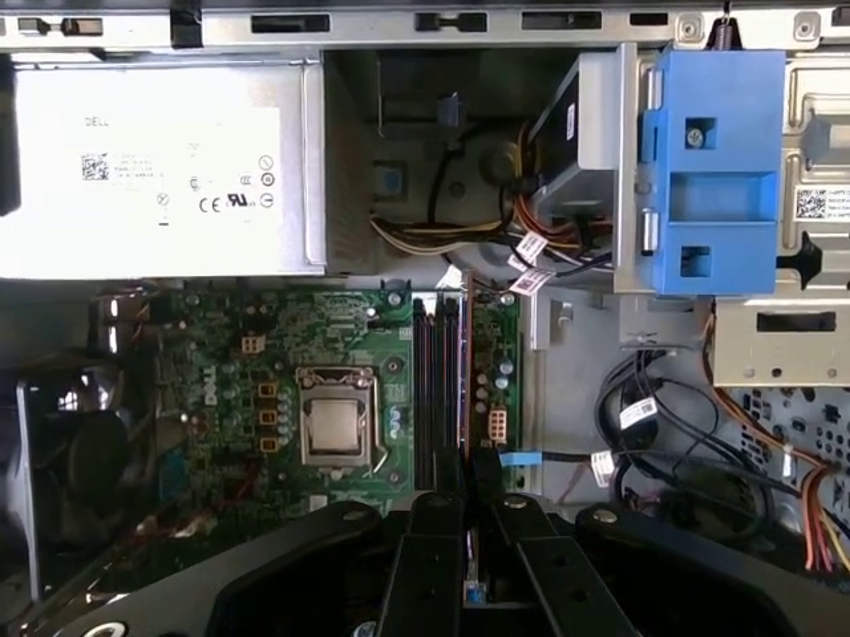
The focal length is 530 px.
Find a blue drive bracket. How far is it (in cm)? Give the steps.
Pixel: (712, 133)
Endpoints: (706, 294), (715, 52)
Apparent size = sqrt((715 - 706)**2 + (294 - 52)**2) = 242 px
True size ~ 8.1 cm
Depth = focal length * true size / apparent size = 530 * 8.1 / 242 = 17.7 cm
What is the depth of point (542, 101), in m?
0.28
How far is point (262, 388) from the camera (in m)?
0.34
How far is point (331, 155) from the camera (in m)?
0.20
